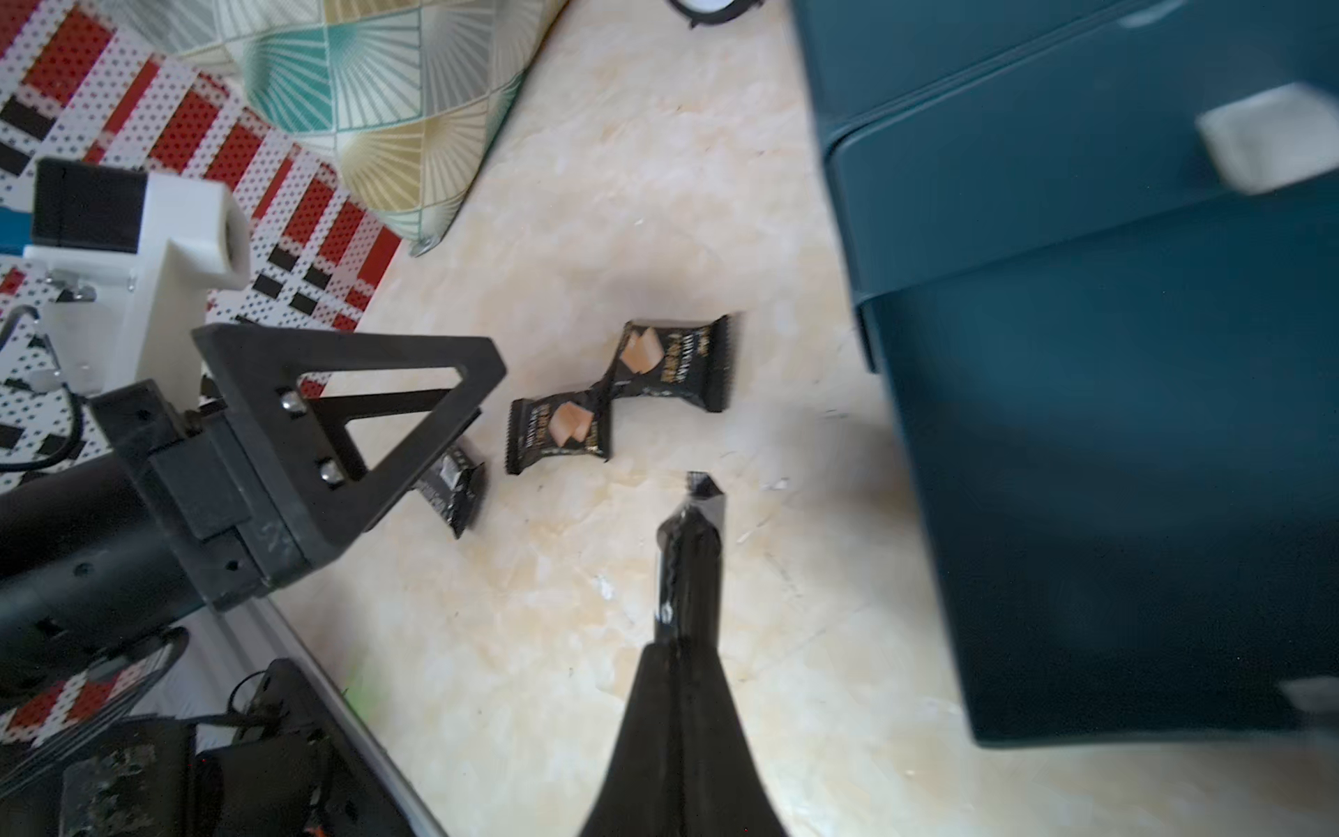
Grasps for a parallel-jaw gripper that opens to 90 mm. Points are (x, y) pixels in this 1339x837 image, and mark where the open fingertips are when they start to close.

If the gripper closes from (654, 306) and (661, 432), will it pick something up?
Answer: Yes

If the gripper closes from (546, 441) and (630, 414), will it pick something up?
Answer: No

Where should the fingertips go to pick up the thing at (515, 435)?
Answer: [[587, 377], [600, 485]]

